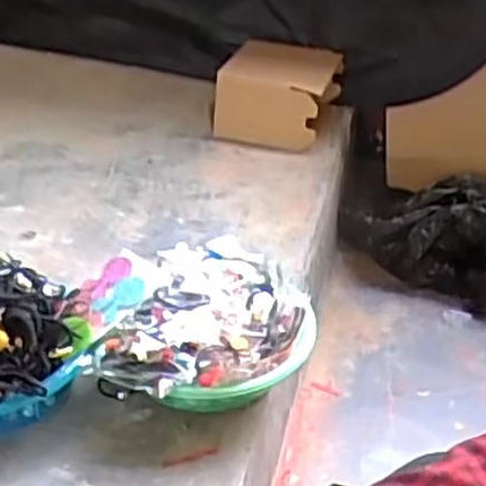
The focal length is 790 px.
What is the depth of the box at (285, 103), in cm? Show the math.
Edges: (214, 91), (339, 91)
Actual size ≈ 22.2 cm
Size in the image = 339 - 214 = 125 px
Distance from the camera = focal length · actual size / size in the image = 790 · 22.2 / 125 = 140.3 cm
